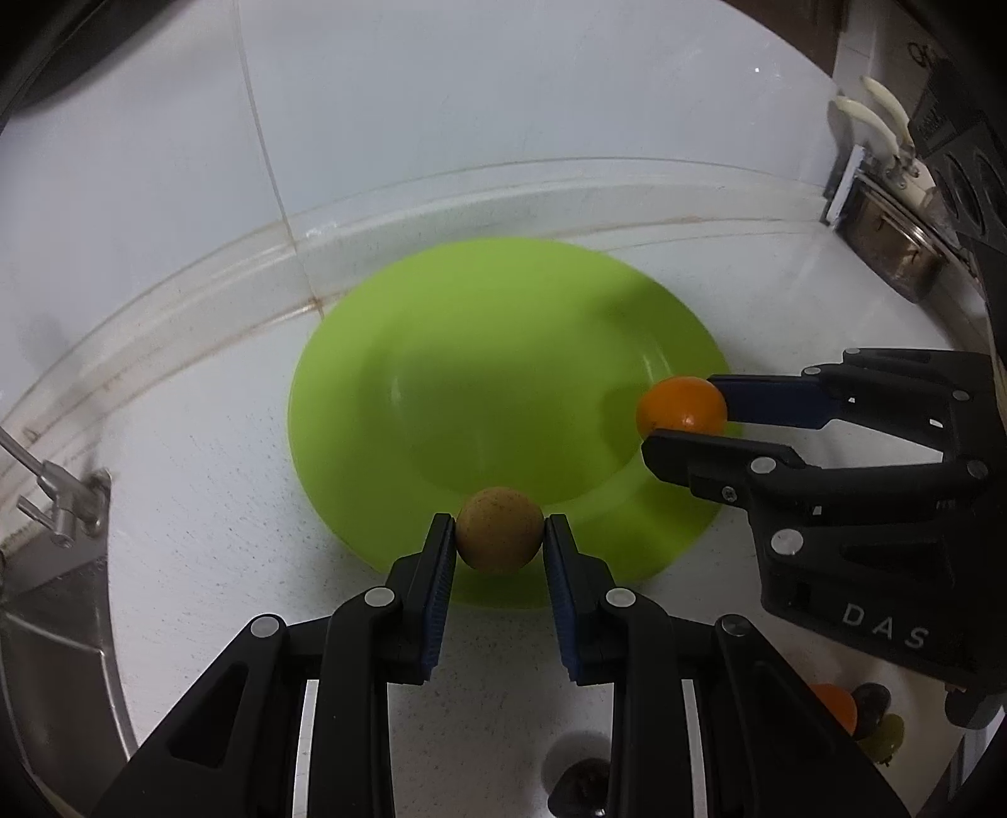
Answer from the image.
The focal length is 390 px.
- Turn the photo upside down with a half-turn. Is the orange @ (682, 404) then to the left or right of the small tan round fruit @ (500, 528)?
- left
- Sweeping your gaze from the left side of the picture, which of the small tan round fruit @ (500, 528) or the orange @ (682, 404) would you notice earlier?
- the small tan round fruit
